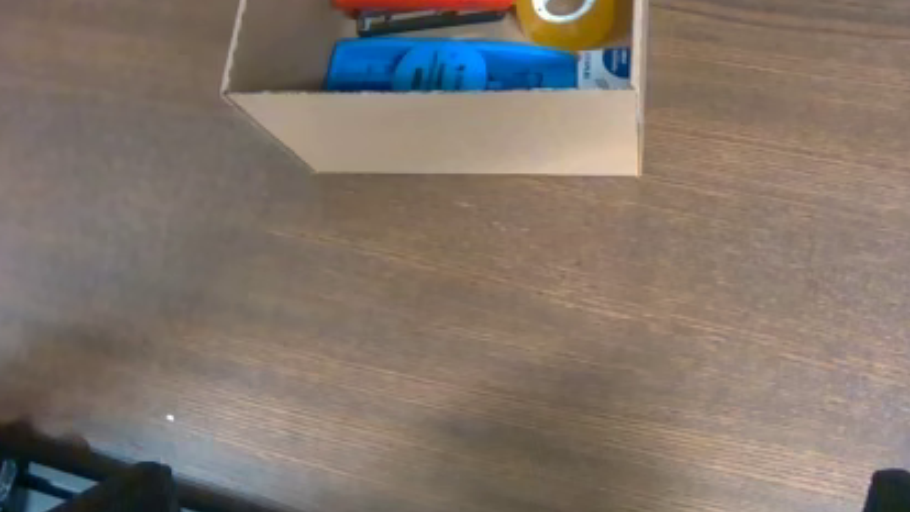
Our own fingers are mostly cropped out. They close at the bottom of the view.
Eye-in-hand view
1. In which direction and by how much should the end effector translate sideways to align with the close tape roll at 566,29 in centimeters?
Right by 2.2cm
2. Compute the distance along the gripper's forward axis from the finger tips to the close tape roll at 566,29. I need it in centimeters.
34.4cm
